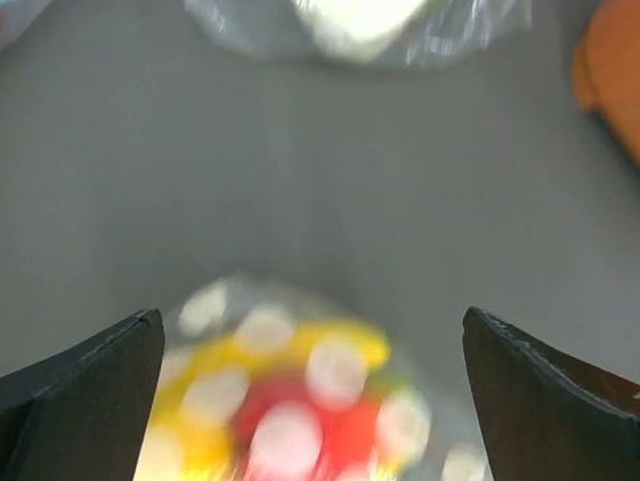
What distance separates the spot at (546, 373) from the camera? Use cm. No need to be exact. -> 10
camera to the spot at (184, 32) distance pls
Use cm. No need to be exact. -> 35
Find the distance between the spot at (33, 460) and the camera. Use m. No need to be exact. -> 0.08
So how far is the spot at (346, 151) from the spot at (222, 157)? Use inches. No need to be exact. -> 3
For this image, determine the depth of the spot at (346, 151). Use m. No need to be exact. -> 0.36
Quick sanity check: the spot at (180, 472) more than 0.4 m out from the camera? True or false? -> false
